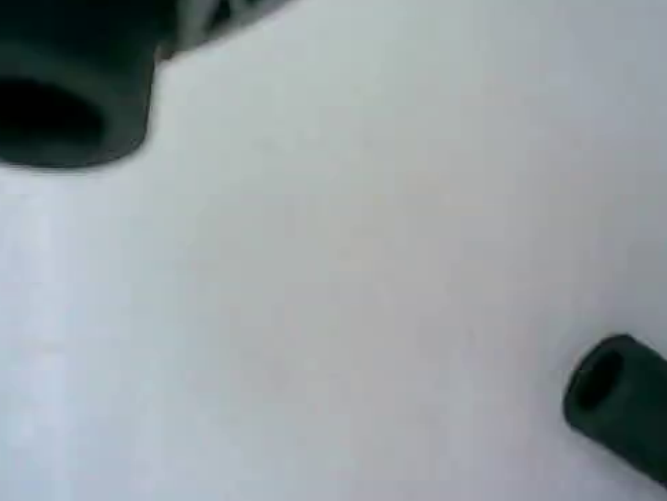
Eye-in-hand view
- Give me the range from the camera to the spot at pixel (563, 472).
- Depth: 21.8 cm.
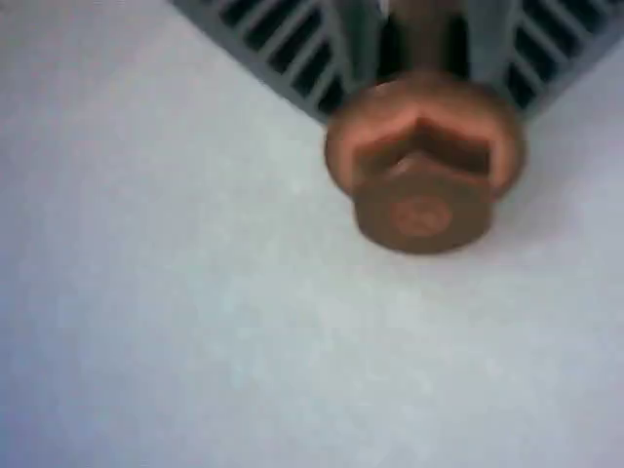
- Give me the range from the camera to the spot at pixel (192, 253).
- Depth: 14.1 cm.
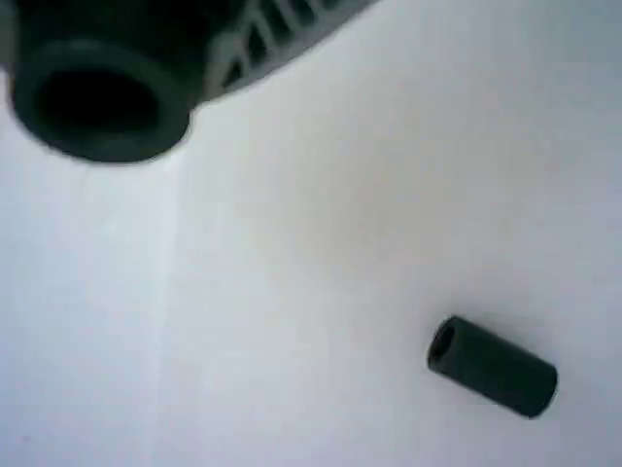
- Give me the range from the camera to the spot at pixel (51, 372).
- Depth: 24.8 cm.
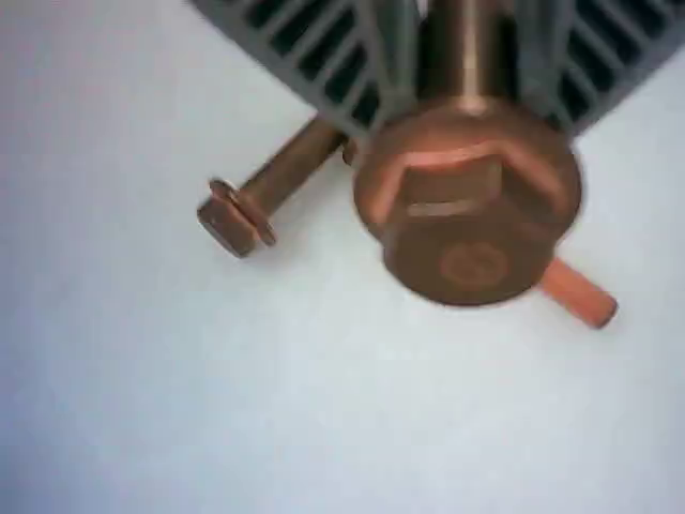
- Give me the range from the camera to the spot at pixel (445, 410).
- Depth: 27.8 cm.
